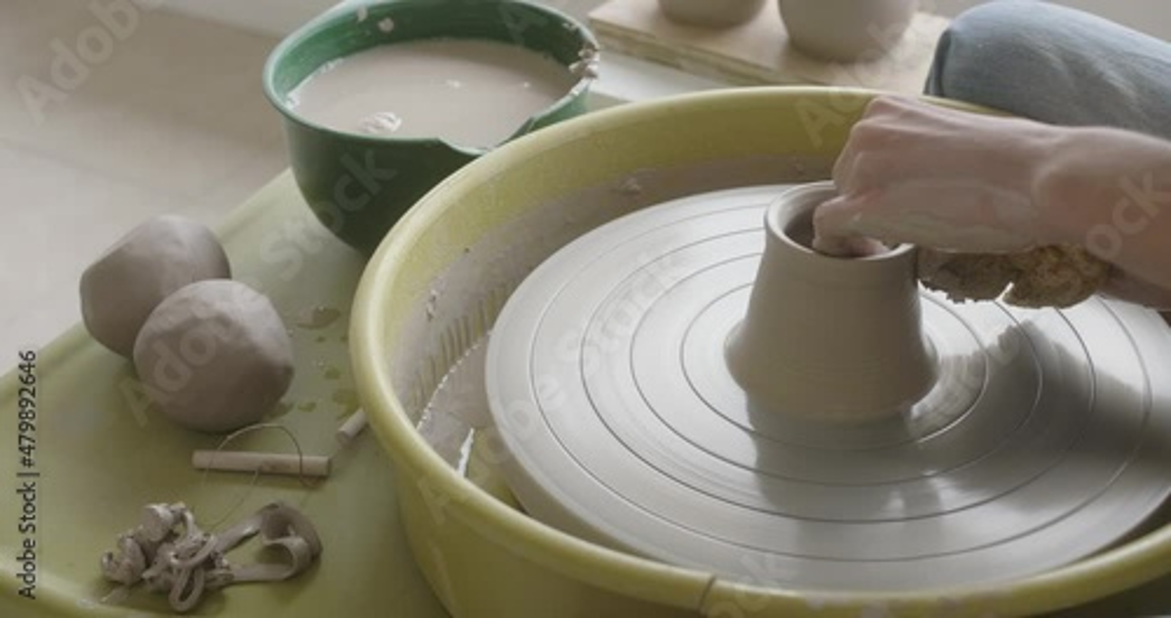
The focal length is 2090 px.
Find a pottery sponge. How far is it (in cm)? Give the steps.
Position in the image: (1015, 275)
Edge pixels: (919, 272), (1108, 277)
Span in the image = sqrt((1108 - 919)**2 + (277 - 272)**2) = 189 px
Actual span ~ 9.2 cm
Distance = focal length * actual span / span in the image = 2090 * 9.2 / 189 = 101.7 cm
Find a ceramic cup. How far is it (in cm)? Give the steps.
Position in the image: (830, 326)
Edge pixels: (771, 207), (877, 417)
Span in the image = sqrt((877 - 771)**2 + (417 - 207)**2) = 235 px
Actual span ~ 11.8 cm
Distance = focal length * actual span / span in the image = 2090 * 11.8 / 235 = 104.9 cm
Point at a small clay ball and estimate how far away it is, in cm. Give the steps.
Position in the image: (214, 356)
Edge pixels: (137, 342), (291, 368)
Span in the image = sqrt((291 - 137)**2 + (368 - 342)**2) = 156 px
Actual span ~ 8.8 cm
Distance = focal length * actual span / span in the image = 2090 * 8.8 / 156 = 117.9 cm
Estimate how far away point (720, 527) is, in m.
1.006
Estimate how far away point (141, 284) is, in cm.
122.6
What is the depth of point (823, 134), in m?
1.274
